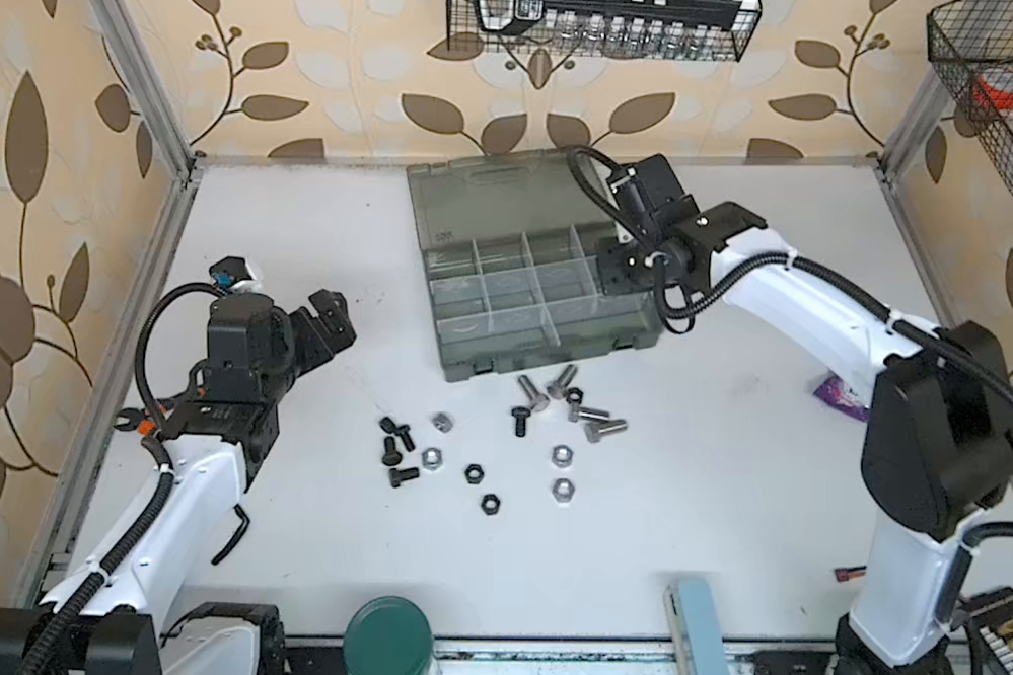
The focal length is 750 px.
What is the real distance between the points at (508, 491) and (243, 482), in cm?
36.6
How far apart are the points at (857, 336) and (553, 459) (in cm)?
46.1
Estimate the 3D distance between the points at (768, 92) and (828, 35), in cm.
11.8
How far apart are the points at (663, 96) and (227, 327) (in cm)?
78.4
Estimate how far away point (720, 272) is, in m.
0.630
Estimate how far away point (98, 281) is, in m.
1.034
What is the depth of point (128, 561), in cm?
46.9
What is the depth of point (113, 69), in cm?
107.9
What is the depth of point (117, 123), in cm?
109.2
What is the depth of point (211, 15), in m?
1.059
